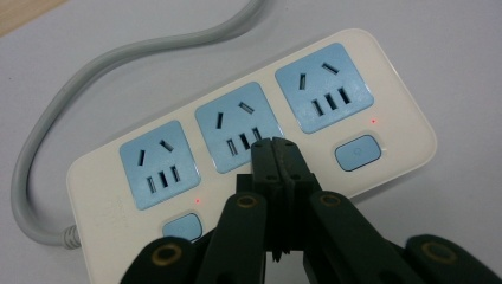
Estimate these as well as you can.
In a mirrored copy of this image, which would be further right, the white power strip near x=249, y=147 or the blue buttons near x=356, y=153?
The white power strip.

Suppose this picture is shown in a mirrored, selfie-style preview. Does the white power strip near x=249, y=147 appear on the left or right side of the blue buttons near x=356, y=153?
Right.

